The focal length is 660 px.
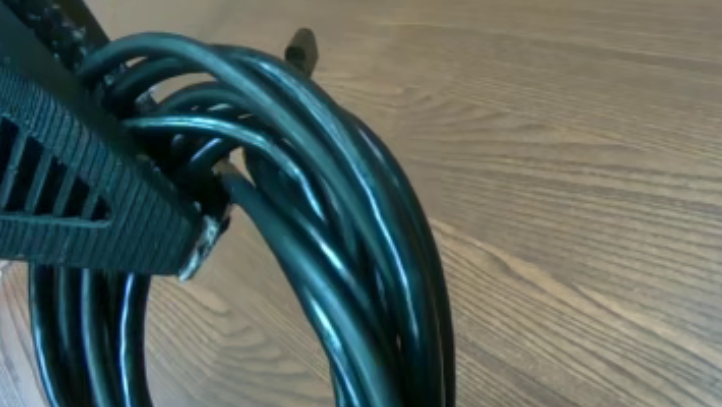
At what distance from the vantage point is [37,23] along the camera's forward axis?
133 mm

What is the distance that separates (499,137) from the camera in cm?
57.9

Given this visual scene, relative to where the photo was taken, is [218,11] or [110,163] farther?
[218,11]

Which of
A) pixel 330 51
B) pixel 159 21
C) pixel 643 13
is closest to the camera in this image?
pixel 643 13

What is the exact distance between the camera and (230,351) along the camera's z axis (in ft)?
2.032

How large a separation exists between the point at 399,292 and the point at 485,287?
405mm

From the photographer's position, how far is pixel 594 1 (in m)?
0.612

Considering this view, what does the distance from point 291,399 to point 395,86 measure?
1.116ft

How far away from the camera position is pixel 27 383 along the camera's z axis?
30.29 inches

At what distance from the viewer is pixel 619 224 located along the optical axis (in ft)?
1.516

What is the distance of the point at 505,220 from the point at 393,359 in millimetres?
432

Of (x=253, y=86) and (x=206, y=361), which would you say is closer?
(x=253, y=86)

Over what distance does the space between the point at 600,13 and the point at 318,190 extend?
56.4cm

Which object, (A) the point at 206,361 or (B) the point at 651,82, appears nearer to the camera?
(B) the point at 651,82

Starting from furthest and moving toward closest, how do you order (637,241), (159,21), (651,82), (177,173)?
(159,21), (651,82), (637,241), (177,173)

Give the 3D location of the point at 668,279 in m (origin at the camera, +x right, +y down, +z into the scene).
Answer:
(0.204, 0.051, 0.417)

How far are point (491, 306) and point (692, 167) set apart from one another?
0.178m

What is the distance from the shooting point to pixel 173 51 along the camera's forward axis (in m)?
0.121

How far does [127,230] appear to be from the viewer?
12.7 centimetres

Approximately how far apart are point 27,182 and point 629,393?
0.369 metres

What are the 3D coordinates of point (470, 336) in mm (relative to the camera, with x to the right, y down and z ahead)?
(82, 98, 480)

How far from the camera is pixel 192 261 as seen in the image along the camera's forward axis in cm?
13.0

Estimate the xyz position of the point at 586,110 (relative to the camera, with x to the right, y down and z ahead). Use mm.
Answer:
(190, -78, 539)
